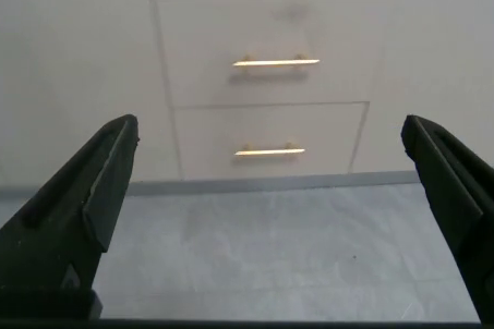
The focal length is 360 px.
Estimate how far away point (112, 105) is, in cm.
64.0
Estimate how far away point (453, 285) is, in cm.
71.2
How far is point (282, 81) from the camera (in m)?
0.625
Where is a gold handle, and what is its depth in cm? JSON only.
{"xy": [289, 149], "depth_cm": 71.4}
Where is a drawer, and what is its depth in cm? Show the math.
Position in the image: (326, 28)
Opposite edges: (166, 52), (383, 46)
Size in pixels = √((383 - 166)² + (52 - 46)²) = 217 px
Real size ≈ 36.2 cm
Distance = focal length × real size / size in pixels = 360 × 36.2 / 217 = 60.1 cm
